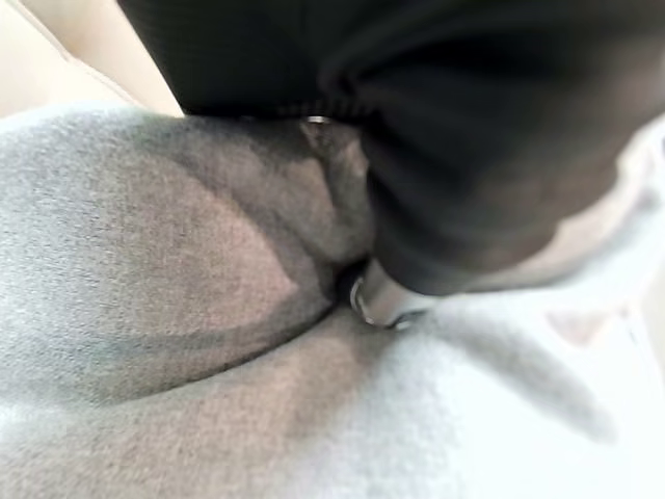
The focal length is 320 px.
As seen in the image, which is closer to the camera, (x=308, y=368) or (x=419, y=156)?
(x=419, y=156)

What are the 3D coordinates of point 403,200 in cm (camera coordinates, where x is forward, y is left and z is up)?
(6.5, -1.3, 1.4)

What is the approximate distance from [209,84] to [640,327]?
0.14m

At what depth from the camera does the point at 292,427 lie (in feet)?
0.28

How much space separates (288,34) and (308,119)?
0.107 feet

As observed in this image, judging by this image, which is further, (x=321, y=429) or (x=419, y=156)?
(x=321, y=429)

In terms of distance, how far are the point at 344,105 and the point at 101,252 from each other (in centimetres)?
6.7

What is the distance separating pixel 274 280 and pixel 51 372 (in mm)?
56

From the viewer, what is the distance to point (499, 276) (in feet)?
0.29

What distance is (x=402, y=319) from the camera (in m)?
0.09

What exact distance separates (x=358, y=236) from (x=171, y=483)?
7.6 cm

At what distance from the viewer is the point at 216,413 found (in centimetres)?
8.7

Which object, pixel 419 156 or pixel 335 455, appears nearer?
pixel 419 156

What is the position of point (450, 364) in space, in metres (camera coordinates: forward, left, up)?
(0.082, -0.028, -0.024)

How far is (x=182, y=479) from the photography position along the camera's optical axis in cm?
7.9

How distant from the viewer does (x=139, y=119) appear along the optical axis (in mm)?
80

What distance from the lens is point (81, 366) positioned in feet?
0.25

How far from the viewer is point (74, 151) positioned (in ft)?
0.25

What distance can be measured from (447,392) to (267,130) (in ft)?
0.27

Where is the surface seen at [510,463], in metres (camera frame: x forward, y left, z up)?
(0.086, -0.045, -0.051)

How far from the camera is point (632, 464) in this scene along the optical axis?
75 mm
